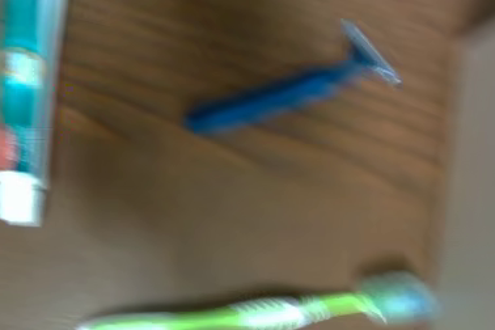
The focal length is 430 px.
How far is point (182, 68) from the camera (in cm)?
23.6
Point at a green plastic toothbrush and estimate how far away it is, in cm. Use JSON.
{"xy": [393, 297], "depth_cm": 23.1}
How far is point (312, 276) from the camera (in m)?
0.244
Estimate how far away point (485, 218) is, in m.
0.216
